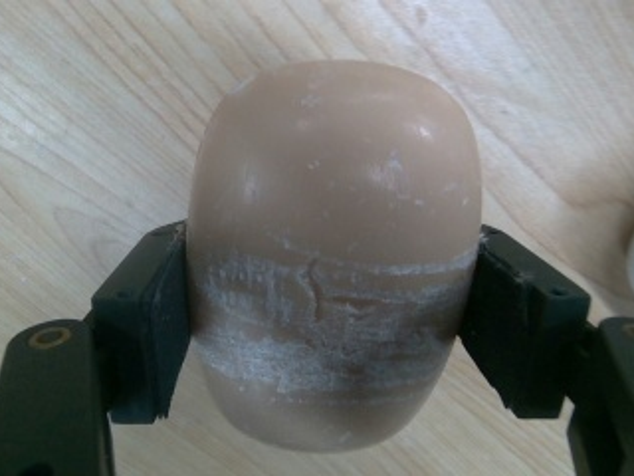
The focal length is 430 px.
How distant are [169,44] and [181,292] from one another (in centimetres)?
7.3

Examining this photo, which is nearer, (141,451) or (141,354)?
(141,354)

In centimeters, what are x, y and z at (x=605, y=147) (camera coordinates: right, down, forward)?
(8.4, -2.6, 13.0)

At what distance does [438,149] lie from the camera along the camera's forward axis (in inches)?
2.70

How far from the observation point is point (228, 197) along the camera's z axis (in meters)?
0.069

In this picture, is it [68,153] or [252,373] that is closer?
[252,373]

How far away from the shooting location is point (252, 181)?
0.067m

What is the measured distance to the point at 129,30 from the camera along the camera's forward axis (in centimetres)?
11.4

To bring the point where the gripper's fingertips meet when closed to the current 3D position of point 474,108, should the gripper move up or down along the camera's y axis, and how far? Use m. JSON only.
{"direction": "up", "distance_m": 0.043}

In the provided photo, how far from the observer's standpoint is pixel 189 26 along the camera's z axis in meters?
0.114

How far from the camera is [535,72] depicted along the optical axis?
4.77 inches

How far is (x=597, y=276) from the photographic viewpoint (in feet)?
0.480

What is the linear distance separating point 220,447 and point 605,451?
14.6 centimetres

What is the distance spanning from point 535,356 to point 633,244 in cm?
8.6

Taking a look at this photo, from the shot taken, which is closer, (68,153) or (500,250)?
(500,250)

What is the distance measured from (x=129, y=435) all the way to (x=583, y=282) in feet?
0.587

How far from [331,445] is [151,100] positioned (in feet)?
0.332

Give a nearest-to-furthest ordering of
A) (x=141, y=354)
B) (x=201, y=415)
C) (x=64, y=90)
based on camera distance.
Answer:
(x=141, y=354) < (x=64, y=90) < (x=201, y=415)

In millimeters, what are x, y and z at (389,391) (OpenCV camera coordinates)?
(13, 29, 81)

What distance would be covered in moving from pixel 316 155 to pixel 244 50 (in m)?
0.067

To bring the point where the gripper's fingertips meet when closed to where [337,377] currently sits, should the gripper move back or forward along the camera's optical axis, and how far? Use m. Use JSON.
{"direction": "back", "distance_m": 0.034}

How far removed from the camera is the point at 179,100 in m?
0.121

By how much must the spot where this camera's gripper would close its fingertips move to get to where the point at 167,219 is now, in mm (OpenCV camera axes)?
(-51, -12, 22)

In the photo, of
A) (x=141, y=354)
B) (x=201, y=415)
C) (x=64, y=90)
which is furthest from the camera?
(x=201, y=415)

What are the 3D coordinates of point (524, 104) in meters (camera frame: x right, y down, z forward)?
(0.059, -0.038, 0.124)

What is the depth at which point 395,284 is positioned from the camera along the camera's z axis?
7.3cm

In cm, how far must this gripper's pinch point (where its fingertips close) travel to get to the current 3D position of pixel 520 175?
6.6
